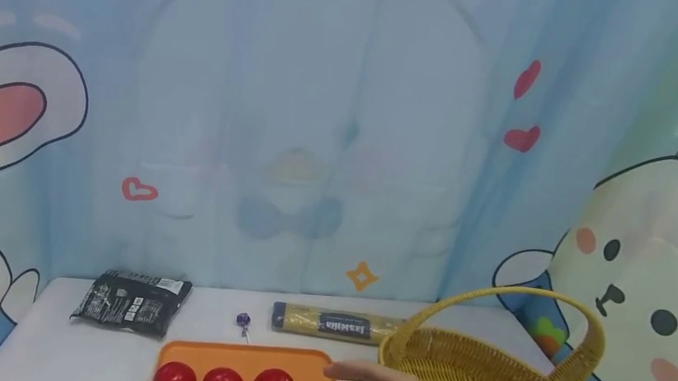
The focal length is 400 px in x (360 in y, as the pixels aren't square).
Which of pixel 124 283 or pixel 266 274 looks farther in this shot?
pixel 266 274

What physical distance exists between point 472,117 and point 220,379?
0.60 m

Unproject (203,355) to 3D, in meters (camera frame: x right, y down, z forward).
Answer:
(-0.225, 0.311, 0.634)

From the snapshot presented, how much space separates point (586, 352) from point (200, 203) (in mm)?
636

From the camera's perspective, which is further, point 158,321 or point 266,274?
point 266,274

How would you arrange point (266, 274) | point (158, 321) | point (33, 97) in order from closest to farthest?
point (33, 97) → point (158, 321) → point (266, 274)

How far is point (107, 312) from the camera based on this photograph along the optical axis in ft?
2.19

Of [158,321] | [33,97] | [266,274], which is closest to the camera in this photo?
[33,97]

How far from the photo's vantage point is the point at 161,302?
0.71m

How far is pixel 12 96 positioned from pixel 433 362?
86.1cm

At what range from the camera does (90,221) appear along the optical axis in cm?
71.2

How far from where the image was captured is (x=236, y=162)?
71.7 centimetres

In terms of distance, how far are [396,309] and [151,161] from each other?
60.1 cm

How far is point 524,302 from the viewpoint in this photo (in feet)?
3.30

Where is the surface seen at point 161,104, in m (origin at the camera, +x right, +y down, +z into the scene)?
(-0.290, -0.161, 0.636)

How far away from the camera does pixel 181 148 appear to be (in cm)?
68.5

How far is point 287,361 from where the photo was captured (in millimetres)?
667

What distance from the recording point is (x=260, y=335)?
2.419ft

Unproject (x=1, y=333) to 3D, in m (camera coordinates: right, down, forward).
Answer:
(-0.576, 0.273, 0.565)

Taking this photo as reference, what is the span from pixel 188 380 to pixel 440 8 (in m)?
0.70

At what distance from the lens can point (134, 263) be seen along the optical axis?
76.9 cm

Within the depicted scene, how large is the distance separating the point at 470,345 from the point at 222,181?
536 mm
